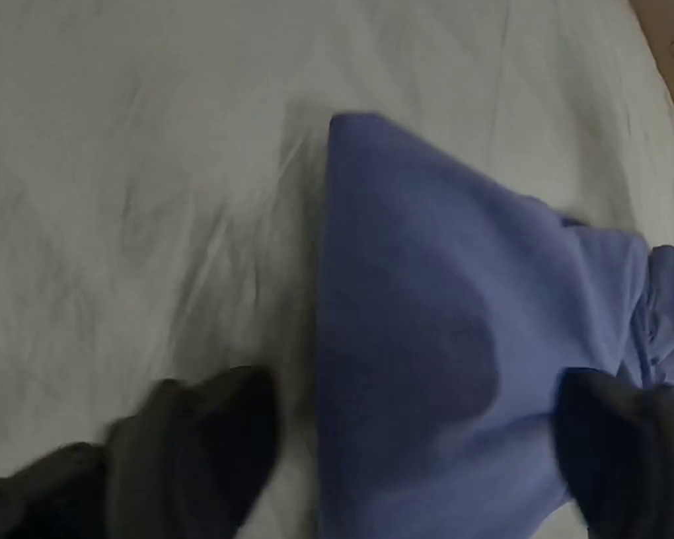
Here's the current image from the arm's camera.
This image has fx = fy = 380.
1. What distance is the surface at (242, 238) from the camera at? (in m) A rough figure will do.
0.12m.
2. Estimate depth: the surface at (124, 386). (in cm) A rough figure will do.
10cm.
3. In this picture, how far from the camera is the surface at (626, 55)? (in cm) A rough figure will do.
38cm.
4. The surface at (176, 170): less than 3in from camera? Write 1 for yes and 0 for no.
0
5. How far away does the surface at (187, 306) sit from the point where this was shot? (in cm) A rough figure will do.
11cm.
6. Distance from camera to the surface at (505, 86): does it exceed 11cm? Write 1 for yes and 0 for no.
1
